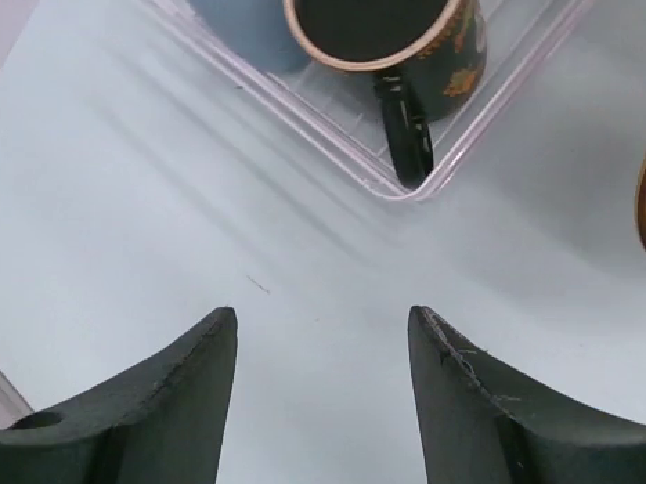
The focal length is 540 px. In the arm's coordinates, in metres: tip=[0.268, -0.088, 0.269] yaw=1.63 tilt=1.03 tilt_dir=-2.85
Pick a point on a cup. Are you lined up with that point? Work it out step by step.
Cup: at (382, 2)
Spot straight below the gripper: (449, 314)
Offset right in the image: about -0.013 m
Offset up in the image: about 0.169 m
Image right, in the arm's axes = (cos(yaw), sin(yaw)) = (cos(1.63), sin(1.63)) = (-0.059, 0.998)
Image up, in the arm's axes = (-sin(yaw), cos(yaw)) = (-0.998, -0.059)
Move = offset right * image right + offset up * image up = -0.013 * (-0.059, 0.998) + 0.169 * (-0.998, -0.059) = (-0.168, -0.023) m
Target = tip + move = (0.268, -0.088) + (-0.168, -0.023) = (0.100, -0.111) m
Length of the move = sqrt((-0.168)^2 + (-0.023)^2) = 0.170 m
Lined up (within 0.02 m)? 0.170 >= 0.02, so no
